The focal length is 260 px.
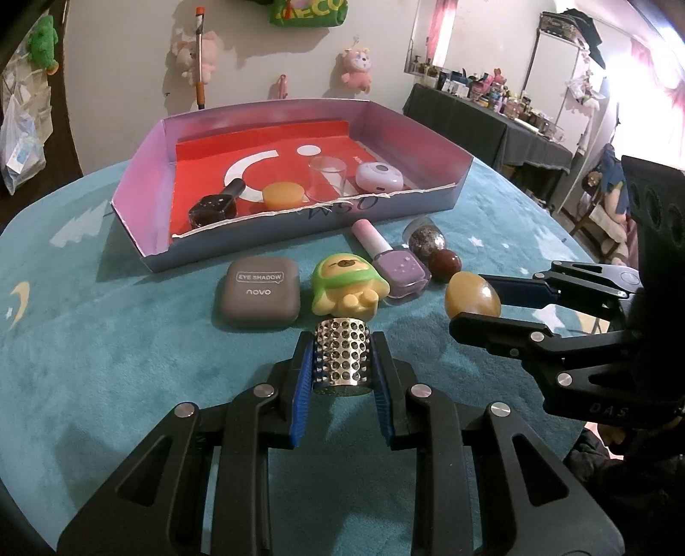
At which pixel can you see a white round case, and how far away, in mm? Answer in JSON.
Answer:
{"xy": [379, 176], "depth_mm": 252}

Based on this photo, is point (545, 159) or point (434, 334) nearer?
point (434, 334)

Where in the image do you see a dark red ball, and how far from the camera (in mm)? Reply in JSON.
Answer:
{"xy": [445, 265], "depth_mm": 185}

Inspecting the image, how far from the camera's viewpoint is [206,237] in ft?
0.512

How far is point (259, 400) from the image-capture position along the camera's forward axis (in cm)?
7.2

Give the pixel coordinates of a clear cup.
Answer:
(328,178)

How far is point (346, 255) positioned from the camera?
0.163m

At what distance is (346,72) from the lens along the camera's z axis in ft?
3.418

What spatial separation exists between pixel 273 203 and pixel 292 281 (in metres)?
0.084

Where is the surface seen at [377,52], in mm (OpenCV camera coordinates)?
(196, -1144, 1009)

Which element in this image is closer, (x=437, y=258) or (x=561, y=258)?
(x=437, y=258)

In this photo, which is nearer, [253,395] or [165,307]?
[253,395]

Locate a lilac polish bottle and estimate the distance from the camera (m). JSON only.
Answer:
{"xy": [394, 261], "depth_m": 0.180}

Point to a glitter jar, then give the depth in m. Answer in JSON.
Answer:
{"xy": [424, 240], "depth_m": 0.198}

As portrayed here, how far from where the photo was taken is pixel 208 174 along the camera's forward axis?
267mm

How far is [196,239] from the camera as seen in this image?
152 millimetres

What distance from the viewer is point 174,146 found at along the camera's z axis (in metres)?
0.268

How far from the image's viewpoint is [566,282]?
0.119 m

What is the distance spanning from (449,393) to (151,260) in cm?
21.2

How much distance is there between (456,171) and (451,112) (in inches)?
45.39

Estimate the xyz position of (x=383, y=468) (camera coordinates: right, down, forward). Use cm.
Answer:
(2.2, 9.9, 10.5)

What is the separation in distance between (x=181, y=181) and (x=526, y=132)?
1.400m

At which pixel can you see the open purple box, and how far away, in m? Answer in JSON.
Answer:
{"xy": [141, 188], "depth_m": 0.167}
